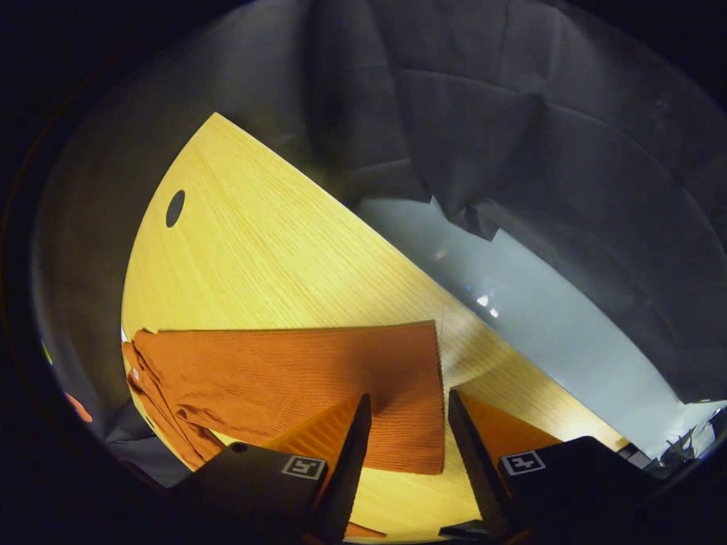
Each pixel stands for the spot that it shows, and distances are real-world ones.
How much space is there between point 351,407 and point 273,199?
0.176 m

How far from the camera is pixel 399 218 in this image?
1.027m

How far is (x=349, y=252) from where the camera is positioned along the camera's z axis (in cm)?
15.7

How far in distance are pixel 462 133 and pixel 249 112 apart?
46.1cm

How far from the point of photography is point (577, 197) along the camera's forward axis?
0.395m

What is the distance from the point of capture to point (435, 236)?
37.86 inches

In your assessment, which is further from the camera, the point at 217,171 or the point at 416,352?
the point at 217,171

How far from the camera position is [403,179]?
2.822ft

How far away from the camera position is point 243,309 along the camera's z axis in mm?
193

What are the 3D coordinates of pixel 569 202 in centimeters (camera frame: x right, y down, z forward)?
(47.3, -19.8, 43.5)

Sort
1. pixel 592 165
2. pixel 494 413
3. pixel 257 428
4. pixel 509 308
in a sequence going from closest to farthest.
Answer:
pixel 494 413 → pixel 257 428 → pixel 592 165 → pixel 509 308

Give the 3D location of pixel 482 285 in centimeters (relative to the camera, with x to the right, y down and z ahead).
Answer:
(44.3, 5.6, 87.2)

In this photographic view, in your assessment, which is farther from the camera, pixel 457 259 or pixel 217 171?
pixel 457 259

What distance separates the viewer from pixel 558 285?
0.725 m

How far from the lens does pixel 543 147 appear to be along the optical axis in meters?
0.354

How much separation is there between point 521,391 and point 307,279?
0.505ft

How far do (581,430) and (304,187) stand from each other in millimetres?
272

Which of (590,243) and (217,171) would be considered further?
(590,243)

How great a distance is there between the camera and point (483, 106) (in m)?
0.345

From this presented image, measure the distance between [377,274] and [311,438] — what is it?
0.106 m

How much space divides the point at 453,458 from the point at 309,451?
109mm

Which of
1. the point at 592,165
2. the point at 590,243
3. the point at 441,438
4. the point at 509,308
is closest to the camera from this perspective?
the point at 441,438

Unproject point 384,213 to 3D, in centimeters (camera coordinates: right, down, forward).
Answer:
(8.5, -28.2, 105.3)
